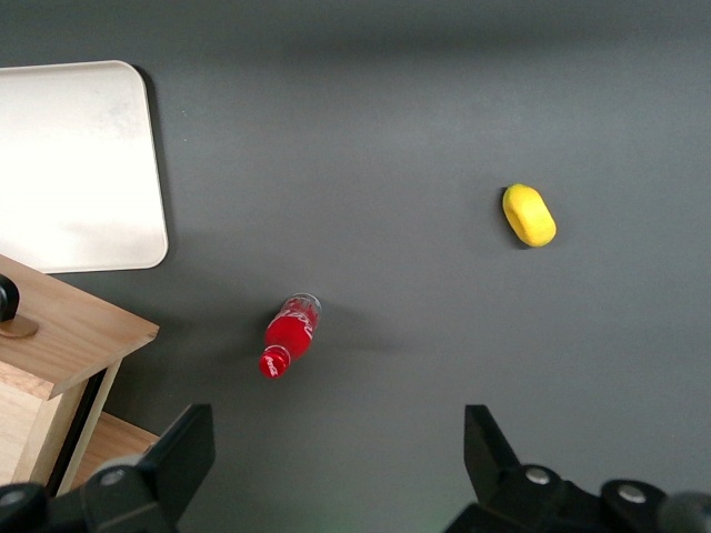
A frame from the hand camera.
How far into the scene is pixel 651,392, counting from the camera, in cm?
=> Around 62.6cm
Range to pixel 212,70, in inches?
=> Around 21.6in
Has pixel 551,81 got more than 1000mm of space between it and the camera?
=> No
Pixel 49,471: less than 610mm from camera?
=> Yes
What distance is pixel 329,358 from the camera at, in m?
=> Around 0.620m
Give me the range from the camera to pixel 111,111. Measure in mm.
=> Around 558mm
